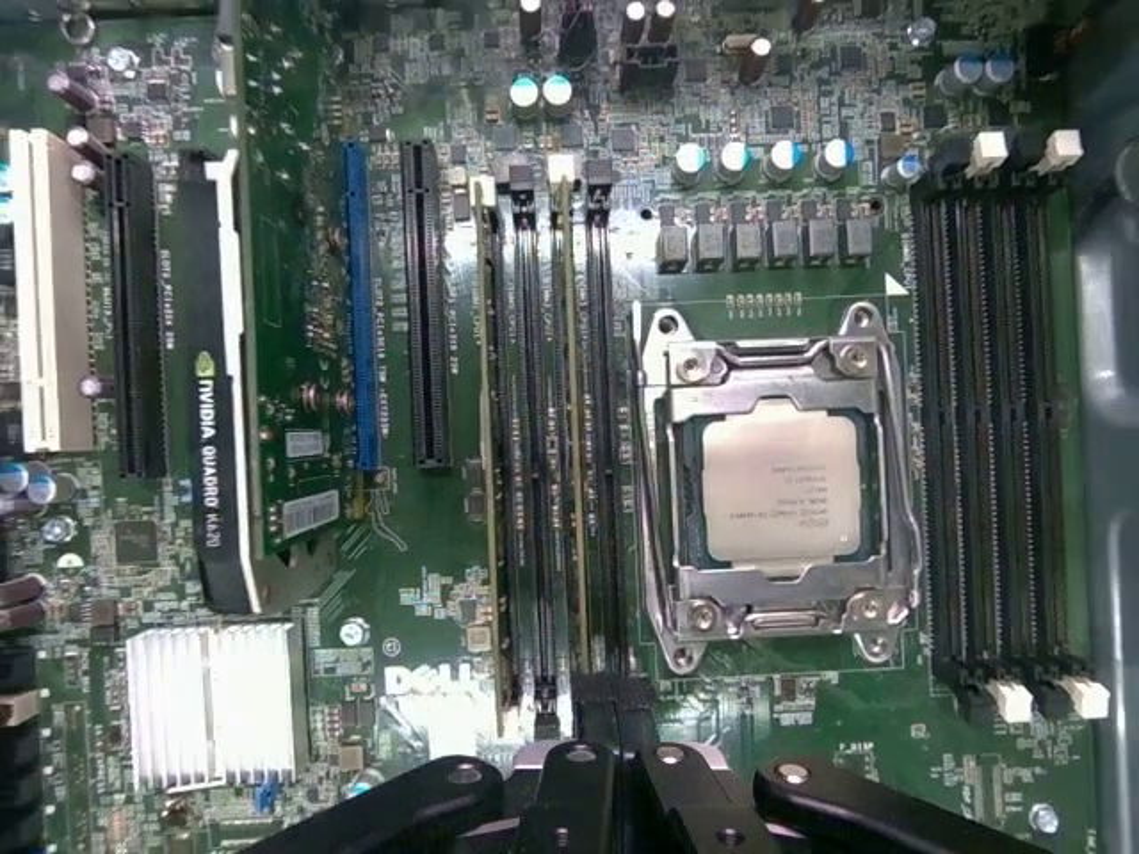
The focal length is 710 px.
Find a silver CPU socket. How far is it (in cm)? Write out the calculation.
Position in the image: (783, 481)
Opposite edges: (769, 340), (784, 633)
Size in pixels = sqrt((784 - 769)^2 + (633 - 340)^2) = 293 px
Physical size: about 8.2 cm
Depth = focal length * physical size / size in pixels = 710 * 8.2 / 293 = 19.9 cm
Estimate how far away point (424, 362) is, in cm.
19.5
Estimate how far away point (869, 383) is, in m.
0.194
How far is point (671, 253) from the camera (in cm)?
19.4
